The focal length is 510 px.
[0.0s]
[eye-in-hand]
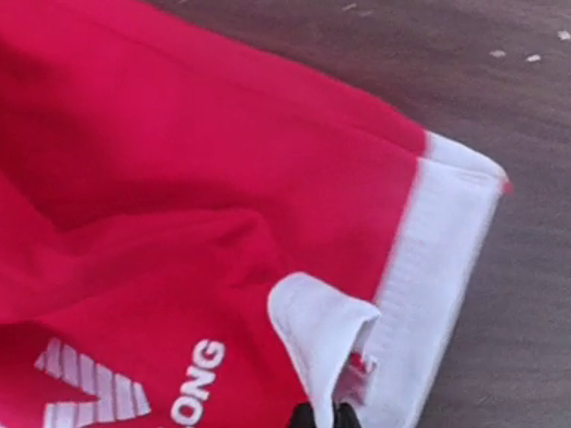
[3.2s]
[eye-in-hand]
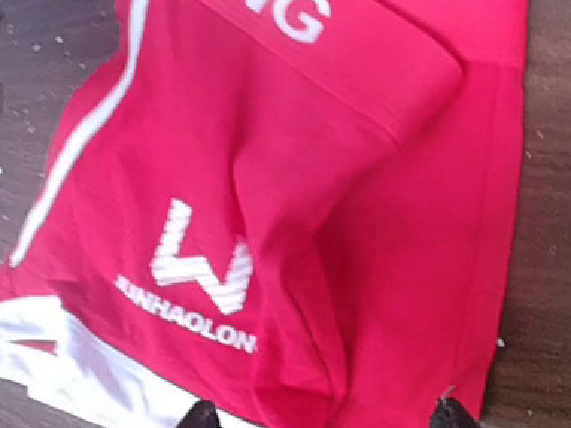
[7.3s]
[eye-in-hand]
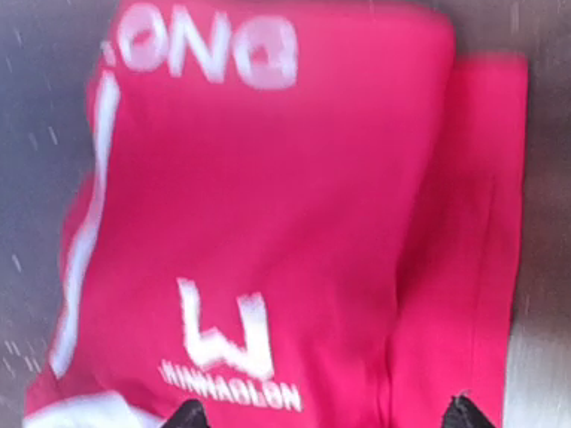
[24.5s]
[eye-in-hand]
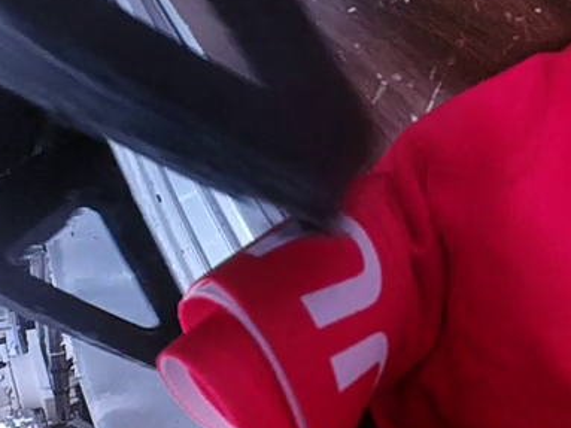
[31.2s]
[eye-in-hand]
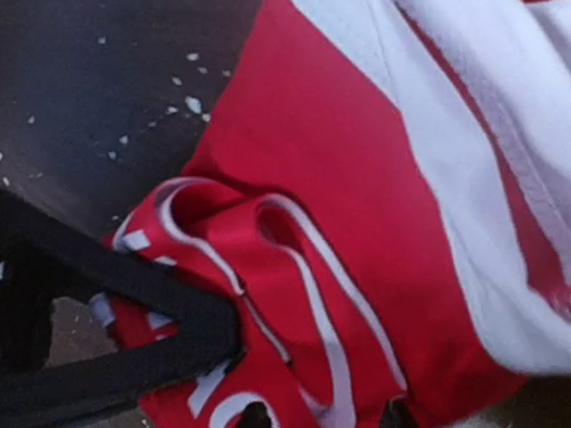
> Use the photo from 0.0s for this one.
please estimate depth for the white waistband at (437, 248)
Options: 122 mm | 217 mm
122 mm
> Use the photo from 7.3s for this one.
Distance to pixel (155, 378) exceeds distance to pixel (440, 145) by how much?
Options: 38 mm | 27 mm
38 mm
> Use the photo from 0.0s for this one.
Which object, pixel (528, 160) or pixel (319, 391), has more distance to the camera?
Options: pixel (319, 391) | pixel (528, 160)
pixel (528, 160)
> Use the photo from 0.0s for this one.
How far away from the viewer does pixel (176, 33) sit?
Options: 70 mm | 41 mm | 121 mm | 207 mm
121 mm
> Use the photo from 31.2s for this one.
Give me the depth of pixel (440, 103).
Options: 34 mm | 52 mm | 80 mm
80 mm
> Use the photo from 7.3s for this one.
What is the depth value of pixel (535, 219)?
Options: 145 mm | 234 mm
145 mm
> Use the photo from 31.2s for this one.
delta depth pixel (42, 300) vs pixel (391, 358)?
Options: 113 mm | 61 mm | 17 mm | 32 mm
32 mm
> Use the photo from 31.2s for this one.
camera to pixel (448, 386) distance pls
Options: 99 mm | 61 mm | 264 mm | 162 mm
99 mm
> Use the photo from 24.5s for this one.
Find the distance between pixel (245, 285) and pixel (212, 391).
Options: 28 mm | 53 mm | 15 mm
15 mm
